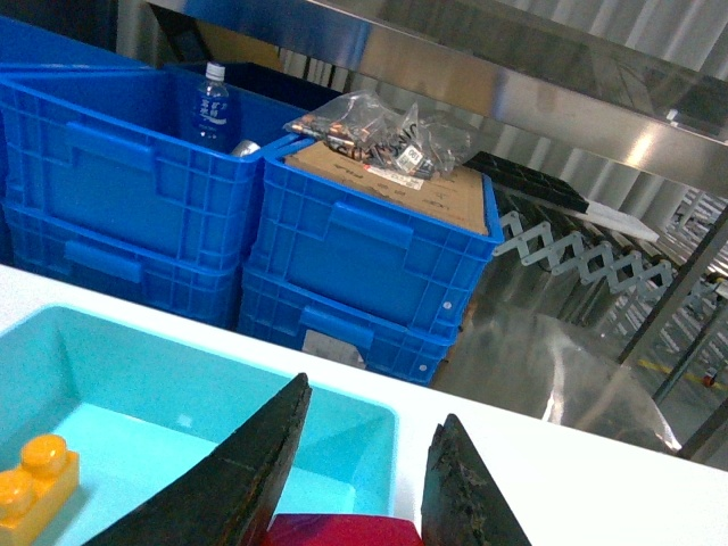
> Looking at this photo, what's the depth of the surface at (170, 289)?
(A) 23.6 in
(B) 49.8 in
(A) 23.6 in
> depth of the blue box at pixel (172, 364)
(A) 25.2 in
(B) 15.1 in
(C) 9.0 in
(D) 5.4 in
(B) 15.1 in
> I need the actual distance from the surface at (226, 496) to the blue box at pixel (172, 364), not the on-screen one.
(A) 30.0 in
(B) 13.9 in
(B) 13.9 in
